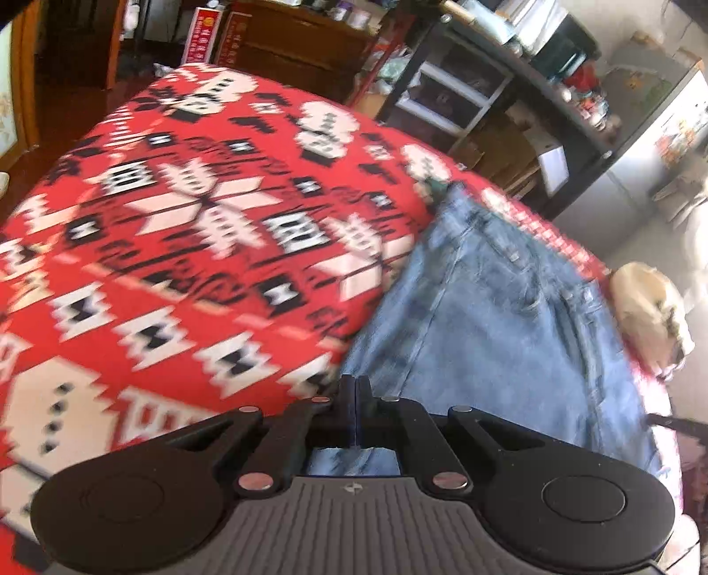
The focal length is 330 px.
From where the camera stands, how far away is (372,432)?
98 millimetres

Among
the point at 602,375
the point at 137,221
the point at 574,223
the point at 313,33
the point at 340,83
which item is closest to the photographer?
the point at 137,221

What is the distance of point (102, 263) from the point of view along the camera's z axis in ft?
0.47

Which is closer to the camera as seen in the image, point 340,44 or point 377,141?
point 377,141

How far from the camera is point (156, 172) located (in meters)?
0.19

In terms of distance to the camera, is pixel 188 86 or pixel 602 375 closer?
pixel 188 86

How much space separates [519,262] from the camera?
0.32m

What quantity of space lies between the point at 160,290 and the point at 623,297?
2.111ft

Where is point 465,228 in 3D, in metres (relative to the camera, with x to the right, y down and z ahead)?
(0.105, -0.076, 0.293)

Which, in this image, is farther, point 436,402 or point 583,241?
point 583,241

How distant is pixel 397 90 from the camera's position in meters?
1.00

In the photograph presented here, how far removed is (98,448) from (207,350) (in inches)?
2.94

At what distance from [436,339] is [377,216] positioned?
0.384ft

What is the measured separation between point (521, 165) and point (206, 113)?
4.585 ft

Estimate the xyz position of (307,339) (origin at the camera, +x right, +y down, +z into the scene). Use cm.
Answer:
(-2.6, 1.7, 18.1)

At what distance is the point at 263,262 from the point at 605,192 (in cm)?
169.4

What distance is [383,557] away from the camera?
4.1 cm

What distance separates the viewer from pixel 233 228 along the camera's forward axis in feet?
0.64

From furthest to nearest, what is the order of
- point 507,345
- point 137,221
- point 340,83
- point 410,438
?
1. point 340,83
2. point 507,345
3. point 137,221
4. point 410,438

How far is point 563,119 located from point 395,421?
5.454 feet

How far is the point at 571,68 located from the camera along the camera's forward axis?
824 millimetres

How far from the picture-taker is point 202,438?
7.5 cm

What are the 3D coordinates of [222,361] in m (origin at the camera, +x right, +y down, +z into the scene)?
(-0.065, 0.026, 0.152)
